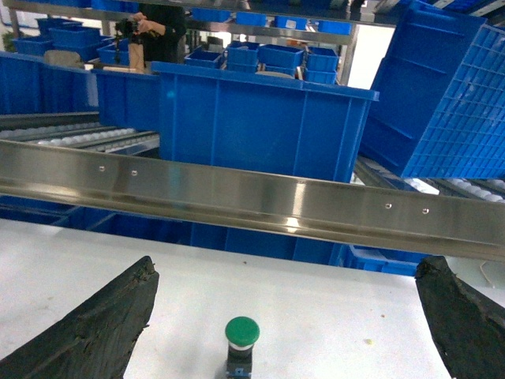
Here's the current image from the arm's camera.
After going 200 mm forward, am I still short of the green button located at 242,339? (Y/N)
N

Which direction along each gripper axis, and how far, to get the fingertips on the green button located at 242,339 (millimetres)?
Left 27 mm, down 233 mm, forward 137 mm

